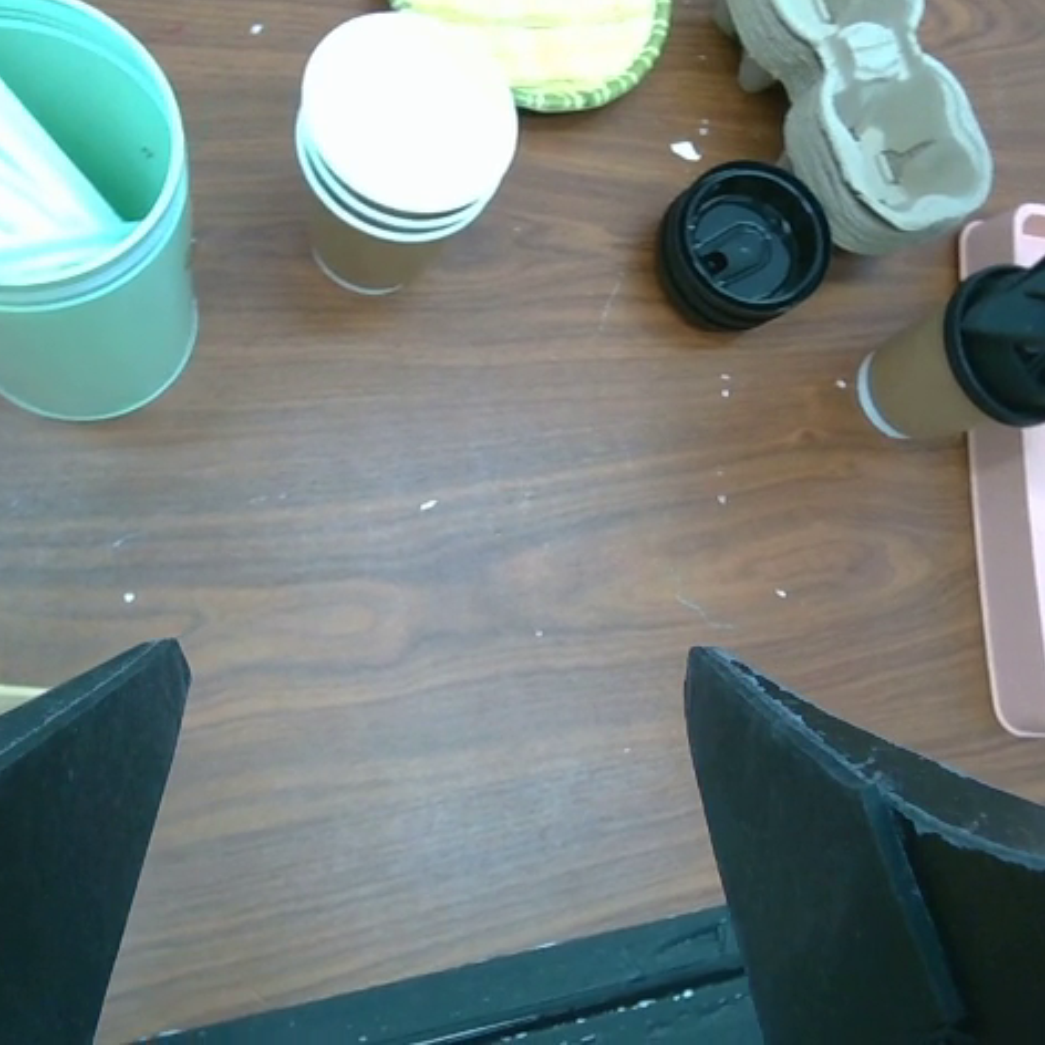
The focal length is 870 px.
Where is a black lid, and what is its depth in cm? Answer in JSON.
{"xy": [747, 246], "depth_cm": 48.9}
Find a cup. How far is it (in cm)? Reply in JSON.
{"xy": [408, 120], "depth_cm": 34.8}
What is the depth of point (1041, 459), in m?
0.549
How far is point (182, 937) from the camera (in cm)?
38.5
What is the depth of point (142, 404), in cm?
41.5
